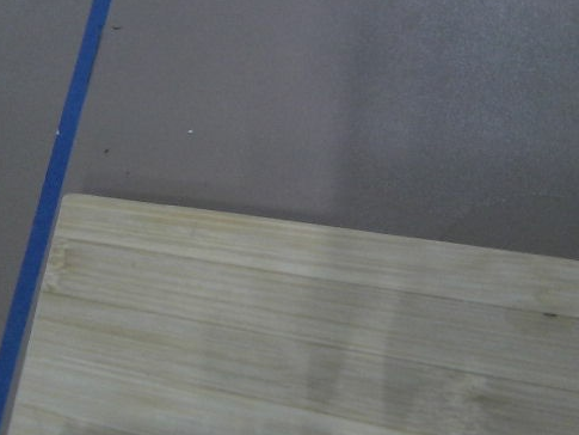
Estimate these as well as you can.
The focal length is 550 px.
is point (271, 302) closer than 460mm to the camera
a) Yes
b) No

a

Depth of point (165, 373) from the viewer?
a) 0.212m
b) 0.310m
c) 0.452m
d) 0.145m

a

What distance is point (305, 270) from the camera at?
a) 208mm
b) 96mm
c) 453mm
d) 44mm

a

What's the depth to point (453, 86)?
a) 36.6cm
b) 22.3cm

b

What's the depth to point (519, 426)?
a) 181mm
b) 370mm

a

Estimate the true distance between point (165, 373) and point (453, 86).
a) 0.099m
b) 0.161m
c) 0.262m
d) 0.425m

b

